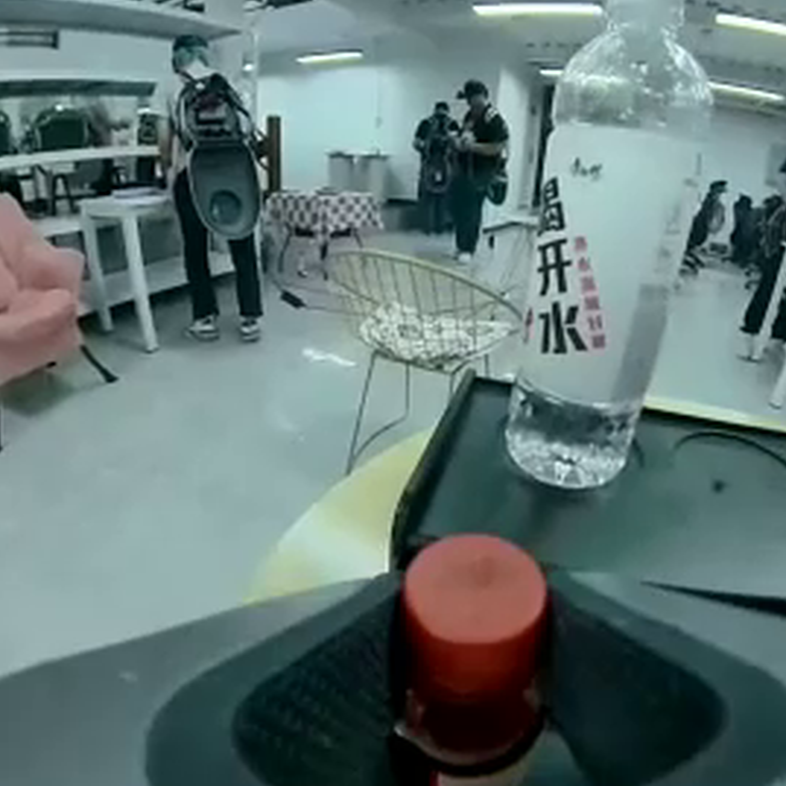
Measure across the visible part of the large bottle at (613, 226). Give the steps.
Real size ≈ 4.6 cm
Edge pixels: (562, 219), (684, 238)
Size in the image = sqrt((684 - 562)^2 + (238 - 219)^2) = 123 px
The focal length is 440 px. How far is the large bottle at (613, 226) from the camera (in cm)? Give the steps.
Distance = focal length * real size / size in the image = 440 * 4.6 / 123 = 16.5 cm
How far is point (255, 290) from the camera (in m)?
2.210
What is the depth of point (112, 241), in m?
2.501
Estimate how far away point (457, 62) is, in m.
4.846
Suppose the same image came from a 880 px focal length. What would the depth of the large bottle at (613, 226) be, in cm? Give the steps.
Distance = focal length * real size / size in the image = 880 * 4.6 / 123 = 32.9 cm
